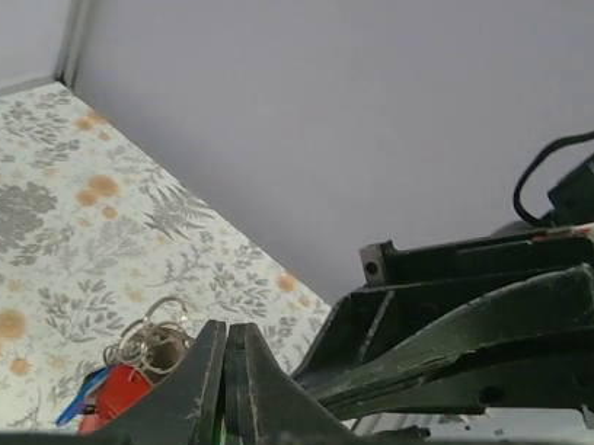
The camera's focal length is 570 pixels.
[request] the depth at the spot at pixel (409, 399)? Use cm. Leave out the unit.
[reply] 20.7
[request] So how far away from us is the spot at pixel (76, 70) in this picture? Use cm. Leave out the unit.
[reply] 96.9
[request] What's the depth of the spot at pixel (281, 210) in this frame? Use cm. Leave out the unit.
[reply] 89.0
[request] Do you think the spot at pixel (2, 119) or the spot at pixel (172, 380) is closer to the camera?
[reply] spot at pixel (172, 380)
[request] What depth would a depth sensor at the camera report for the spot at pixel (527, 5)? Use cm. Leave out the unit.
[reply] 64.8
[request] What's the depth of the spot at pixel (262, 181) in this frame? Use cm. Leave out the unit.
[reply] 88.5
